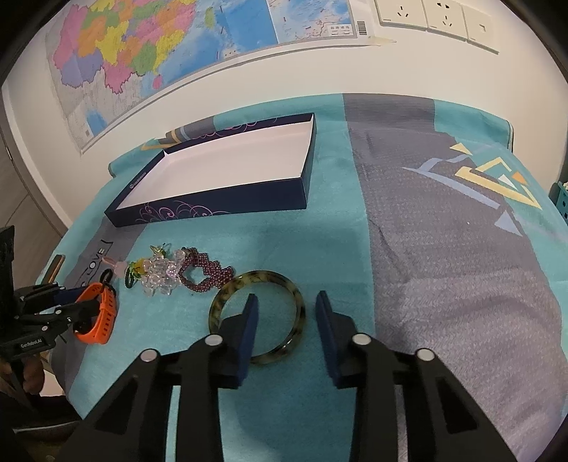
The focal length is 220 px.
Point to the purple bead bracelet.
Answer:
[202,275]

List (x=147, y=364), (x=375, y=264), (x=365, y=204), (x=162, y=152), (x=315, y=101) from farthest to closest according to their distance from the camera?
(x=162, y=152) > (x=315, y=101) > (x=365, y=204) > (x=375, y=264) > (x=147, y=364)

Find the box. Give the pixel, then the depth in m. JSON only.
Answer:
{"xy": [212, 206], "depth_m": 0.199}

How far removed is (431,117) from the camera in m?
0.27

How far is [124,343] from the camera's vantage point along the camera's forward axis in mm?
133

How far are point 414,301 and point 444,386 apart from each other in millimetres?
68

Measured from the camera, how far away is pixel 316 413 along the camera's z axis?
8.5 cm

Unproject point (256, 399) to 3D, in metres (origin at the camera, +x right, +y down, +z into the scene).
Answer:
(-0.016, 0.083, 0.096)

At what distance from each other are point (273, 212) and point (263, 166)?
93mm

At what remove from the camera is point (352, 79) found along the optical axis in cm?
28.1

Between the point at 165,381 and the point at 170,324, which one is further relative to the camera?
the point at 170,324

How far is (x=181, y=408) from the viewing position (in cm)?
4.4

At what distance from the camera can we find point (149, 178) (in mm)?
326

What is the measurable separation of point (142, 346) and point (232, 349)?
11.0 cm

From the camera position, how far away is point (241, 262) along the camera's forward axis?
16.2 cm

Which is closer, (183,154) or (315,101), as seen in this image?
(315,101)

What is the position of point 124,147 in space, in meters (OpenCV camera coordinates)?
(-0.473, -0.289, 0.462)

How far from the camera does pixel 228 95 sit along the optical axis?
34.2cm

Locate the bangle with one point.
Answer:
[227,295]

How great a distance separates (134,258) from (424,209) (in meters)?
0.29
